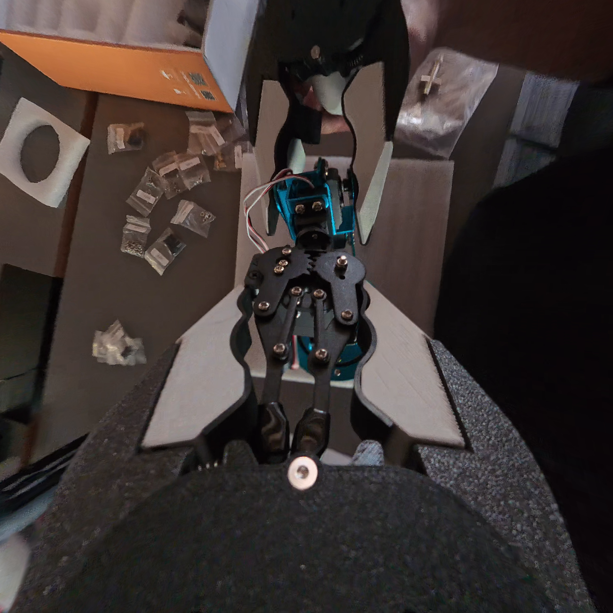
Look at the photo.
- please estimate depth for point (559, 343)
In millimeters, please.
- Roughly 226 millimeters.
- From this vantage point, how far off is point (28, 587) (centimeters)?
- Its depth is about 4.1 centimeters.
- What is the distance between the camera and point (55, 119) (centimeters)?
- Roughly 38.3 centimeters.
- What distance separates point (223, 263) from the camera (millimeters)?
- It's roughly 376 millimeters from the lens.
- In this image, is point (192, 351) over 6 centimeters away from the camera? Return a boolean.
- True
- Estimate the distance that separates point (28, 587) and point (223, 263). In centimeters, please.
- Around 36.1 centimeters, point to point.
